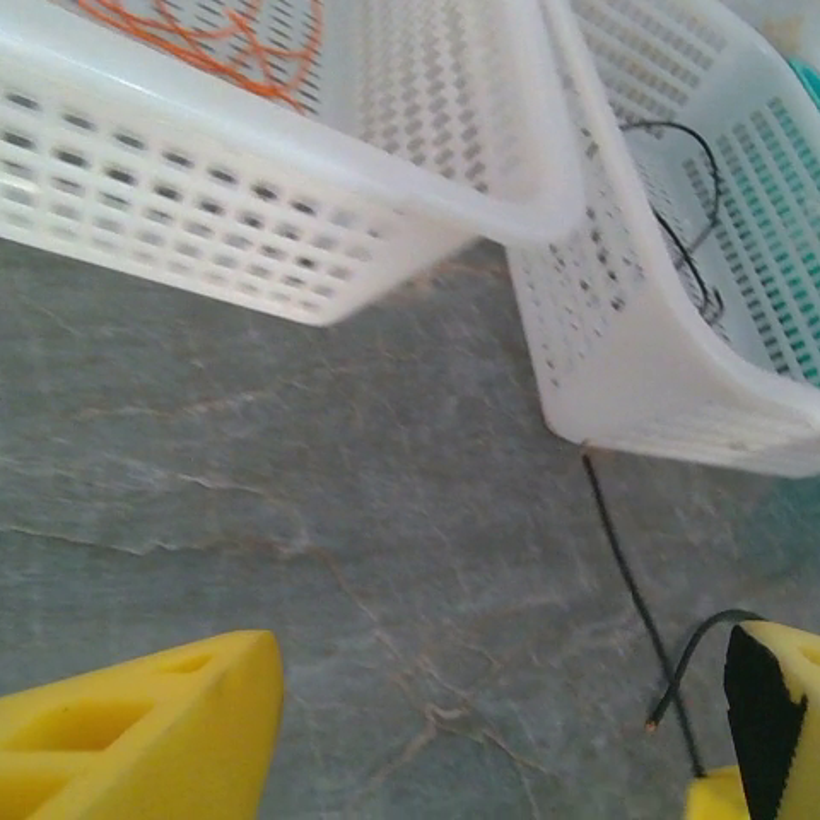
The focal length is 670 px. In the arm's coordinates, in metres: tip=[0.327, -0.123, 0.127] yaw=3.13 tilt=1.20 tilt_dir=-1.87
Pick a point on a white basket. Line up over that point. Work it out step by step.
White basket: pixel (110, 154)
Going straight down, the gripper lands at: (239, 777)
Offset right in the image ≈ -0.079 m
Offset up in the image ≈ 0.112 m
Image right, in the arm's axes = (cos(yaw), sin(yaw)) = (cos(3.13), sin(3.13)) = (-1.000, 0.012)
Image up, in the arm's axes = (-sin(yaw), cos(yaw)) = (-0.012, -1.000)
Move = offset right × image right + offset up × image up = -0.079 × (-1.000, 0.012) + 0.112 × (-0.012, -1.000) = (0.078, -0.113) m
Target = tip + move = (0.327, -0.123) + (0.078, -0.113) = (0.405, -0.236) m
Distance to move = √(0.078² + (-0.113)²) = 0.137 m
Lined up already (within 0.02 m)? 0.137 ≥ 0.02, so no
